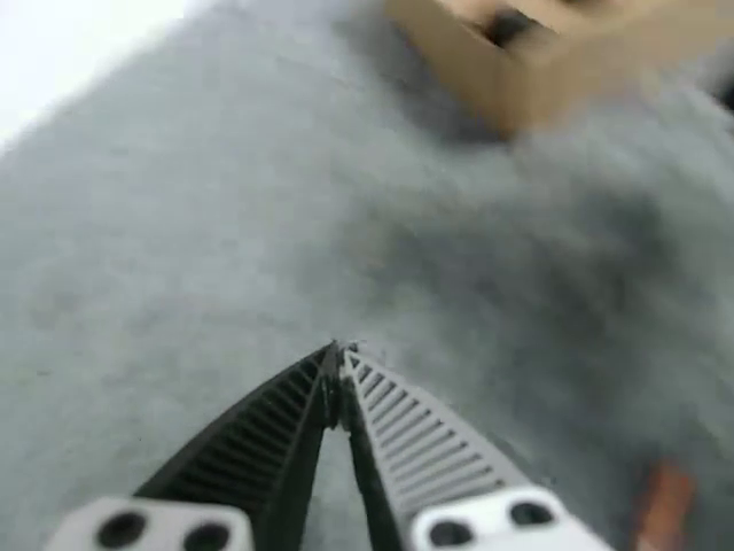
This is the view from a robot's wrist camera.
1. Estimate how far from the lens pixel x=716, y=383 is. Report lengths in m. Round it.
0.17 meters
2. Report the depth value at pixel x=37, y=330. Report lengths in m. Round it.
0.29 meters
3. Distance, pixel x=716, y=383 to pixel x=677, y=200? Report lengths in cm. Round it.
7 centimeters
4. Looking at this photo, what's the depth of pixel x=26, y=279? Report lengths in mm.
310 millimeters
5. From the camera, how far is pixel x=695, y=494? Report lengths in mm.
157 millimeters
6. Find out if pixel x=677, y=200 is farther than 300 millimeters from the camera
no
